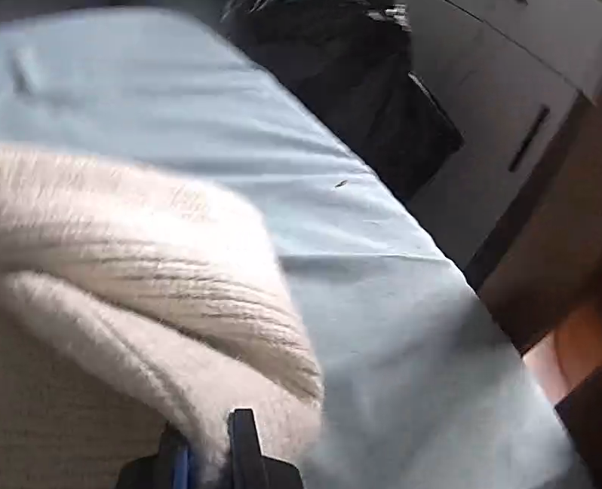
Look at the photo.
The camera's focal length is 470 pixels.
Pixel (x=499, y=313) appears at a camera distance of 33cm.
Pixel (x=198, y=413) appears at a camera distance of 11cm.
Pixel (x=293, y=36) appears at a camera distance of 79cm.
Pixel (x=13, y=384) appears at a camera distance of 18cm.
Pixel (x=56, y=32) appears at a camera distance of 56cm.
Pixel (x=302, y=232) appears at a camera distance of 35cm.
